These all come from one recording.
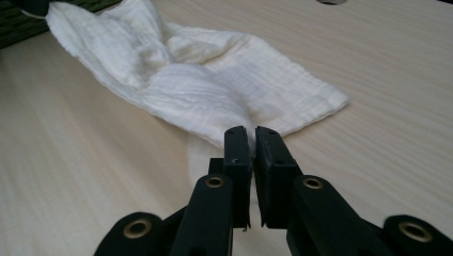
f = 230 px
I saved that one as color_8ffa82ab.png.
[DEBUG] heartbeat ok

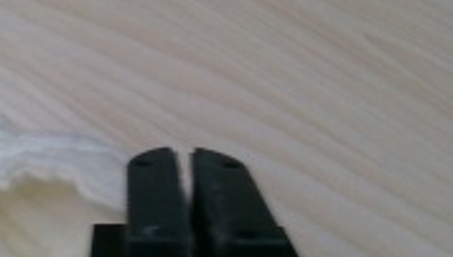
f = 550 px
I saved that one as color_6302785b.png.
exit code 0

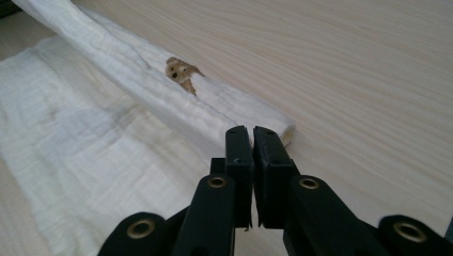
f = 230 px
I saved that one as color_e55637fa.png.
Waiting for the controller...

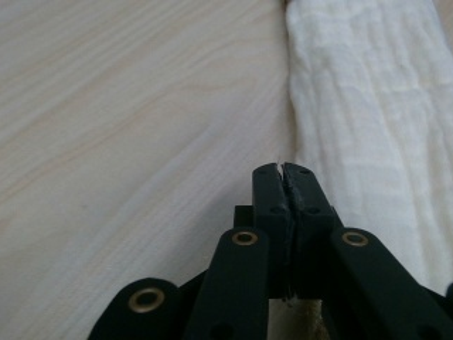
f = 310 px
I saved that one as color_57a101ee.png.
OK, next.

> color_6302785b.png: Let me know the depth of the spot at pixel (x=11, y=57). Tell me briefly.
7.4 in from the camera.
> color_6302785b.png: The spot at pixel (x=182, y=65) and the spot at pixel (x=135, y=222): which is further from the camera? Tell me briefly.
The more distant is the spot at pixel (x=182, y=65).
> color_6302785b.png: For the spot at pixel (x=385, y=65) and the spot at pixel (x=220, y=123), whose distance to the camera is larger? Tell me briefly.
the spot at pixel (x=385, y=65)
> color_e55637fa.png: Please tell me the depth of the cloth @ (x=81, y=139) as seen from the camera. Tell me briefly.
Looks like 7.5 in.
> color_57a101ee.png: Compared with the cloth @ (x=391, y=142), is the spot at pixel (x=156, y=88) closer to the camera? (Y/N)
N
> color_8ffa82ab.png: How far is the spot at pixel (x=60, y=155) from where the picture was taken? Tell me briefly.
About 8.2 in.
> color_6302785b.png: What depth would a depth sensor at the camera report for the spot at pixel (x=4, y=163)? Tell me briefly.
Approximately 5.7 in.
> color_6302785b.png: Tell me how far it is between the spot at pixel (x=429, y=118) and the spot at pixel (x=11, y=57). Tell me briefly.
~6.0 in
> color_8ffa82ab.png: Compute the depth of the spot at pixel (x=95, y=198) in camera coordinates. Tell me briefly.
The depth is 7.2 in.
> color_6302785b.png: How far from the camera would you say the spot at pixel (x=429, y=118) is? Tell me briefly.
Roughly 8.4 in from the viewpoint.
